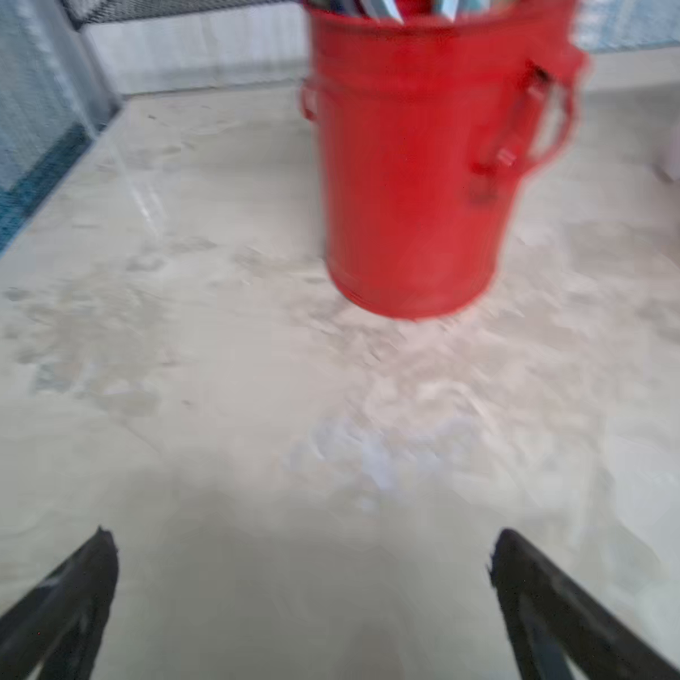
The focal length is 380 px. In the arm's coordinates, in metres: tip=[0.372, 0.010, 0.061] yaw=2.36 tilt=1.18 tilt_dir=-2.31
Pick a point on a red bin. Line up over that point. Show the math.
Red bin: at (425, 95)
Where the gripper would land: (317, 583)
Offset right in the image ~ 0.046 m
Offset up in the image ~ 0.100 m
Image right, in the arm's axes = (cos(yaw), sin(yaw)) = (cos(2.36), sin(2.36)) = (-0.710, 0.704)
Image up, in the arm's axes = (-sin(yaw), cos(yaw)) = (-0.704, -0.710)
Move = offset right * image right + offset up * image up = 0.046 * (-0.710, 0.704) + 0.100 * (-0.704, -0.710) = (-0.103, -0.039) m
New position = tip + move = (0.372, 0.010) + (-0.103, -0.039) = (0.269, -0.029) m
Length of the move = sqrt((-0.103)**2 + (-0.039)**2) = 0.110 m
Lined up already (within 0.02 m)? 0.110 >= 0.02, so no
